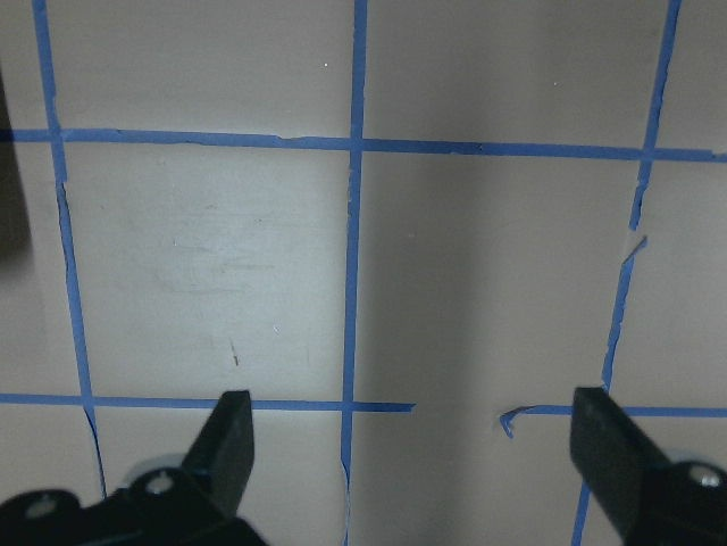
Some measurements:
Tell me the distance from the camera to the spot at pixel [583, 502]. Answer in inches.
21.1 inches.

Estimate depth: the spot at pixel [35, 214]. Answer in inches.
17.4 inches.

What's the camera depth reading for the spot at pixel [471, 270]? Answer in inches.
18.2 inches.

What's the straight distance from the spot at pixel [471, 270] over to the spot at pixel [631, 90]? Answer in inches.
7.5 inches.

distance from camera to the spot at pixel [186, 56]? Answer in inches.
16.1 inches.

